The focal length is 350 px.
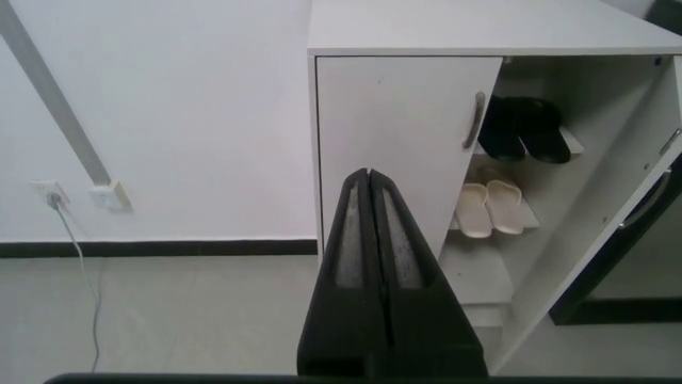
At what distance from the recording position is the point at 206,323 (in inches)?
39.29

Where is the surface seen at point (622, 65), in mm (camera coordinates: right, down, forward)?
(457, -209, 561)

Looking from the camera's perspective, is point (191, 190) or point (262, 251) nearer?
point (191, 190)

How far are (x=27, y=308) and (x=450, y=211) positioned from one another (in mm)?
1209

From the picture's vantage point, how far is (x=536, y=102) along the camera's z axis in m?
0.715

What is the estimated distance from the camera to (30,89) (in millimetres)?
754

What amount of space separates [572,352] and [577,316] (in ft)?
0.330

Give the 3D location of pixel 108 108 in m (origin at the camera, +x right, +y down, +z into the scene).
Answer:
(-0.520, -0.198, 0.791)

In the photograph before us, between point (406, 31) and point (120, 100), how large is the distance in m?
0.653

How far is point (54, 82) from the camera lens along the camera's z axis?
747 mm

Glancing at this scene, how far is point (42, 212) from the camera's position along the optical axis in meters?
1.012

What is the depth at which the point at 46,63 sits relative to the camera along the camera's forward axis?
2.371 ft

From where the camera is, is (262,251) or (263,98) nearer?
(263,98)

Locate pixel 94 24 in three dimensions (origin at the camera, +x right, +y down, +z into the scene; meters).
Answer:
(-0.470, -0.331, 0.674)

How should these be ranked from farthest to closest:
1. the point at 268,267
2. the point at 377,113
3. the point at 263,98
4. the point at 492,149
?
the point at 268,267
the point at 263,98
the point at 492,149
the point at 377,113

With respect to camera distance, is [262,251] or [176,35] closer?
[176,35]

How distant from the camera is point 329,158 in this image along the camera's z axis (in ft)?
1.788

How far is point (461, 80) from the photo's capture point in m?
0.473

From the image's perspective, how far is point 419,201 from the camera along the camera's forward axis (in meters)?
0.628

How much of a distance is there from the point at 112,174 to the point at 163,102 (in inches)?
11.20

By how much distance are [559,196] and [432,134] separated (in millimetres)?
386

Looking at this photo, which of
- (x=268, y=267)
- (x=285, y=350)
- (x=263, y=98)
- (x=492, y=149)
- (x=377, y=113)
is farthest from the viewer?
(x=268, y=267)

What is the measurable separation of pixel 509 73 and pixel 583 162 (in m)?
0.253
